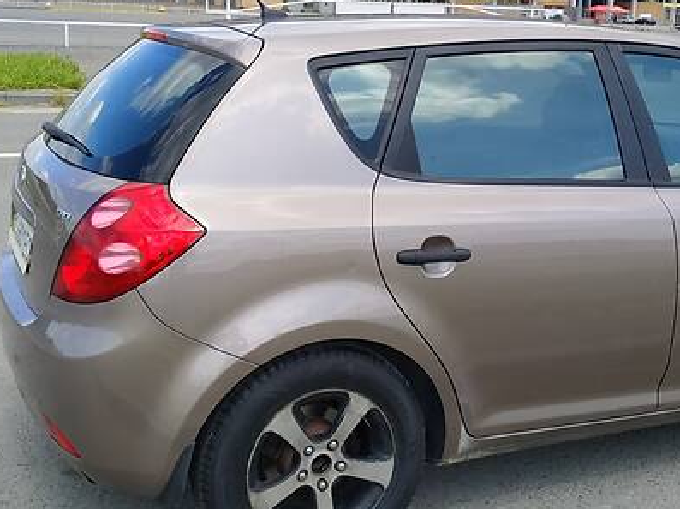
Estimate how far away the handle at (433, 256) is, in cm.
250.0
